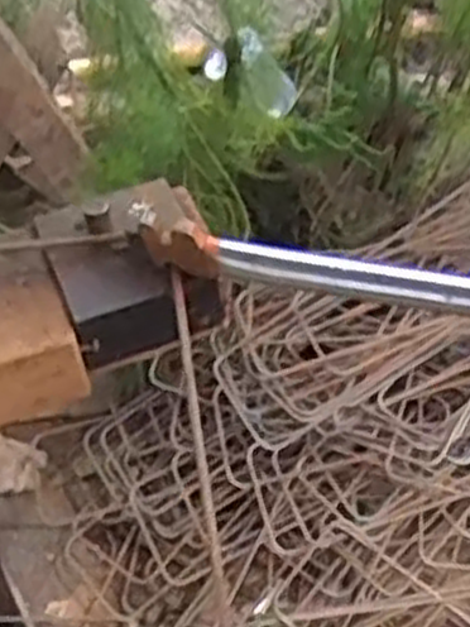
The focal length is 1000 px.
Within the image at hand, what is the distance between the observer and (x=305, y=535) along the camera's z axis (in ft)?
4.172

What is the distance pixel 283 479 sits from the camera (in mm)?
1286

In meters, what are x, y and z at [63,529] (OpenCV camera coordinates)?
(-0.240, 0.303, 1.412)

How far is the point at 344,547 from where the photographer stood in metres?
1.283

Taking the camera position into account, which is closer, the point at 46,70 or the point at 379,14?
the point at 46,70

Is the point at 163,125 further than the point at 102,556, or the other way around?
the point at 102,556

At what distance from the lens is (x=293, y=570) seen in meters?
1.323

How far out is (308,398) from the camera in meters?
1.261

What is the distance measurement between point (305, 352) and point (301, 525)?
0.224 m

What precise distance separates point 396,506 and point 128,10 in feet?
2.166

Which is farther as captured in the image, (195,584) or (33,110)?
(195,584)

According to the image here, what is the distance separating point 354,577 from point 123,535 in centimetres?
32.4

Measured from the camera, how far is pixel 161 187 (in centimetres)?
64.6

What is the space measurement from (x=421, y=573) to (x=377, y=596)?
65 mm

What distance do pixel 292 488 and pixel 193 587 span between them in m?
0.199

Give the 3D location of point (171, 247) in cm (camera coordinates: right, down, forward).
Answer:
(-3.7, -3.8, 58.4)

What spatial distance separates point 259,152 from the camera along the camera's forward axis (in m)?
1.336

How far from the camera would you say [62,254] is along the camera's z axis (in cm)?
61.7

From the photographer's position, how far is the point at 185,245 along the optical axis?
578 millimetres

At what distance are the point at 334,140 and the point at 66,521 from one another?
64.5 cm

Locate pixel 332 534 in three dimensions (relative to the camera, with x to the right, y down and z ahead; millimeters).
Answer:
(126, 284, 1276)
